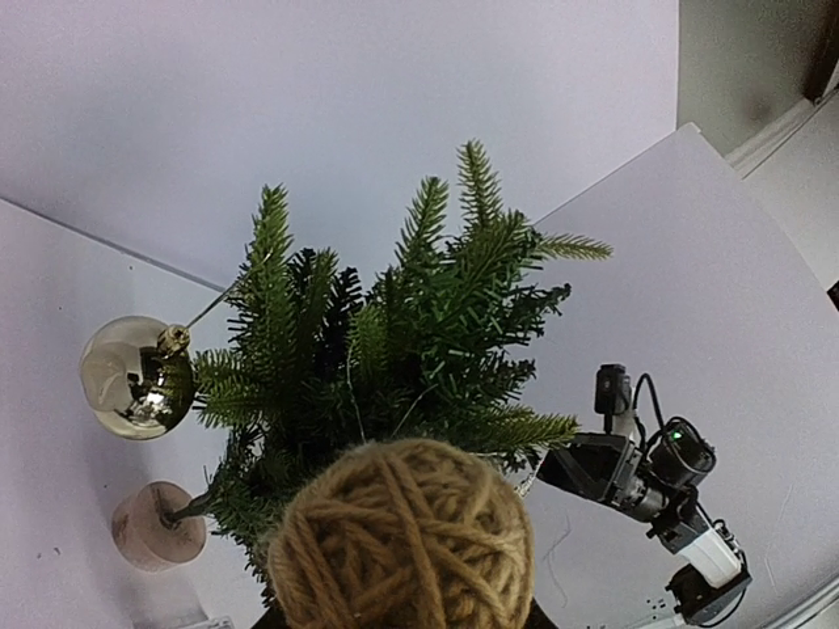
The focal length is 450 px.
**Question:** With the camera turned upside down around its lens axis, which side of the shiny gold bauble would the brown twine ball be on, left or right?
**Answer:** left

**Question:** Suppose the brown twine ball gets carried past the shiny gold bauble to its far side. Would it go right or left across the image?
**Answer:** left

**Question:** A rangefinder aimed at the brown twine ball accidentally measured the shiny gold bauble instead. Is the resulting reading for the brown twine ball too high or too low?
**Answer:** too high

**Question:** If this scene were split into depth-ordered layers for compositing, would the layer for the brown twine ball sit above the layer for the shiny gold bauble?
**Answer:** yes

